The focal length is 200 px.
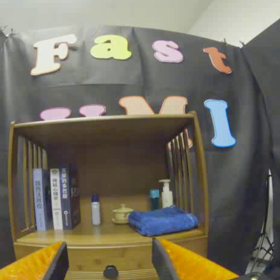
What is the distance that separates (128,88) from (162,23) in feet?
3.033

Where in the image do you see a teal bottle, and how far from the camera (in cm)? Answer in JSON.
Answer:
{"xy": [154, 198], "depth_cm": 77.2}

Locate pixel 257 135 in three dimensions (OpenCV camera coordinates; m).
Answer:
(0.734, -0.056, 1.092)

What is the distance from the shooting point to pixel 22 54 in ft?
3.137

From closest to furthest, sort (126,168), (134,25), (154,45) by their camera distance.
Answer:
(126,168) → (154,45) → (134,25)

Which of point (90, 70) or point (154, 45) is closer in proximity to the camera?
point (90, 70)

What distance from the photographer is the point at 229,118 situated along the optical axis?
109.7 cm

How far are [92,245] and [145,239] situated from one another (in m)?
0.145

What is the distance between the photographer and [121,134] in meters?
0.723

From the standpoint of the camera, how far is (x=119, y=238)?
1.637ft

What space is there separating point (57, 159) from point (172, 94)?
27.77 inches

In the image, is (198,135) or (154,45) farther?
(154,45)

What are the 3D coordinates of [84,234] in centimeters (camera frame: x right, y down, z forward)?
(-16.7, 33.5, 53.4)

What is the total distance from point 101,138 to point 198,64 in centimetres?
87.6

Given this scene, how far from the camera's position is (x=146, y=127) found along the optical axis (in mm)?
672

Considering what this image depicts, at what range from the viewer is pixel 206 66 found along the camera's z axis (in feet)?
3.882

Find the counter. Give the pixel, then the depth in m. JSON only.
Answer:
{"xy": [81, 237], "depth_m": 0.505}

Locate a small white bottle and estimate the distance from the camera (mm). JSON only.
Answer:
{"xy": [95, 209], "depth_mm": 702}

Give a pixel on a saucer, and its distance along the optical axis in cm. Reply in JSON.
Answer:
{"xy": [122, 214], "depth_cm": 69.6}

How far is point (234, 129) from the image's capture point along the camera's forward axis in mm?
1079

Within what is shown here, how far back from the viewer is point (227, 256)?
2.875 feet

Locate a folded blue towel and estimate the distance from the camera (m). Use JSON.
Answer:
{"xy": [163, 221], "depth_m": 0.518}

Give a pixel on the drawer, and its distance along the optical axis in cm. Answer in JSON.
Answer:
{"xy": [109, 262], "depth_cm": 41.9}
